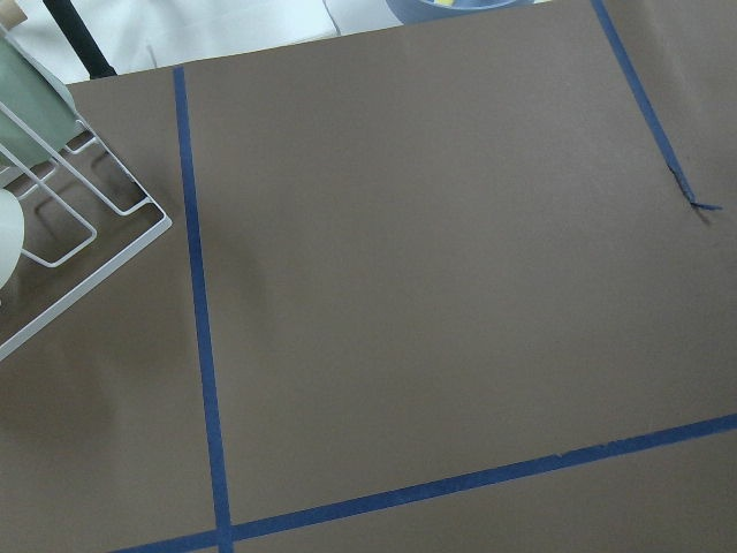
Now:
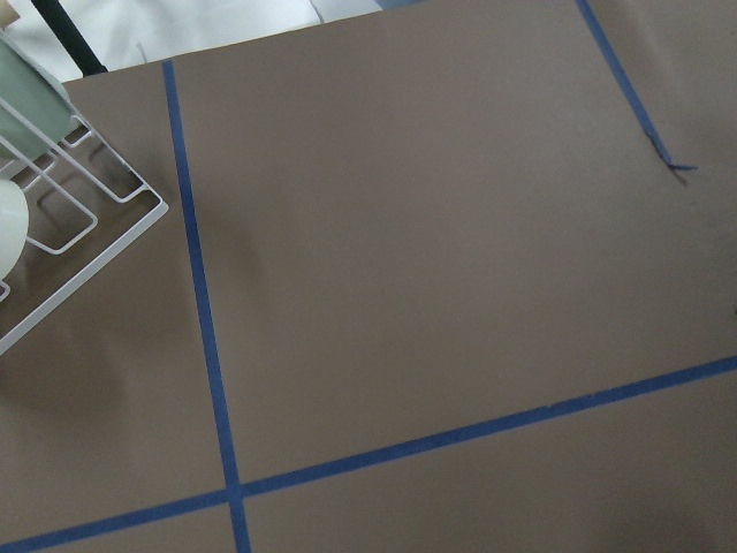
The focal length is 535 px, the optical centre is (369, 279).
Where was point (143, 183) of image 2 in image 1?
[147, 196]
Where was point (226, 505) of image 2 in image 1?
[215, 548]
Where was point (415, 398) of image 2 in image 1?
[420, 438]
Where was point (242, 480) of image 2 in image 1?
[234, 522]
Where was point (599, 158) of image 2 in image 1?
[622, 193]
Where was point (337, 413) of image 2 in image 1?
[338, 450]
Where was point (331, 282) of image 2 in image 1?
[337, 311]
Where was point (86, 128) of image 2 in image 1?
[90, 134]
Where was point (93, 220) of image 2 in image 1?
[92, 233]
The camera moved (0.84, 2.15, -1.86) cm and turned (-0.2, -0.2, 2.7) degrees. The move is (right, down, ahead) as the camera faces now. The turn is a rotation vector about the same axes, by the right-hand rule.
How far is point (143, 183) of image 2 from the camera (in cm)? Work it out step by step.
In image 1: (147, 196)
Lens distortion: small
With the camera's turn undone = (147, 196) rotated by (0.2, 0.2, -2.7) degrees = (145, 205)
Shift in y = 205 - 183 = 22 px
Pixels from centre = 205 - 279 = -74 px
Depth = (focal length * move down - pixels from centre * move ahead) / shift = (535 * 2.15 - (-74) * (-1.86)) / 22 = (1150.25 - 137.64) / 22 = 1012.61 / 22 = 46.0 cm
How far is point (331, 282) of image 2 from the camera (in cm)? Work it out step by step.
In image 1: (337, 311)
Lens distortion: small
With the camera's turn undone = (337, 311) rotated by (0.2, 0.2, -2.7) degrees = (340, 311)
Shift in y = 311 - 282 = 29 px
Pixels from centre = 311 - 279 = 32 px
Depth = (focal length * move down - pixels from centre * move ahead) / shift = (535 * 2.15 - 32 * (-1.86)) / 29 = (1150.25 - (-59.52)) / 29 = 1209.77 / 29 = 41.7 cm
